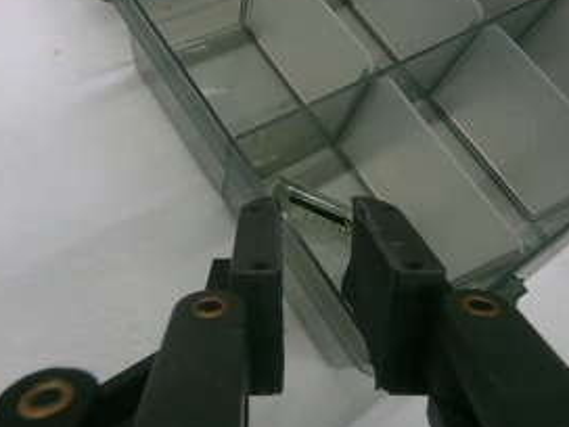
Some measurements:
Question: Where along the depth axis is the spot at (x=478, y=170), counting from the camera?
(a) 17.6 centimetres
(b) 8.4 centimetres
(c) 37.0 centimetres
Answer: a

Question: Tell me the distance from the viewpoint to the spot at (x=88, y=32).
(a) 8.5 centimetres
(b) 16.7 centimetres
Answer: b

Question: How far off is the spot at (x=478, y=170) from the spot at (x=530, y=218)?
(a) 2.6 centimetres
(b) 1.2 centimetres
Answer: a

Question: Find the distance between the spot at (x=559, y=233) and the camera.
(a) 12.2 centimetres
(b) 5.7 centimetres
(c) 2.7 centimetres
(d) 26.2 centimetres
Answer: a

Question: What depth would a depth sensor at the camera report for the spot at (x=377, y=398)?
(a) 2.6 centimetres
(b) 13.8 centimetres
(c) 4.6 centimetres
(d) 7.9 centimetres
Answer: b

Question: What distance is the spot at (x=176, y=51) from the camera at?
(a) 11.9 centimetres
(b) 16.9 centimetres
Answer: b

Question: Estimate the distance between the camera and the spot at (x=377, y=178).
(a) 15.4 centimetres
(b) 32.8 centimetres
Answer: a

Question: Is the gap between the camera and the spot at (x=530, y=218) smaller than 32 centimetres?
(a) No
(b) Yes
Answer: b

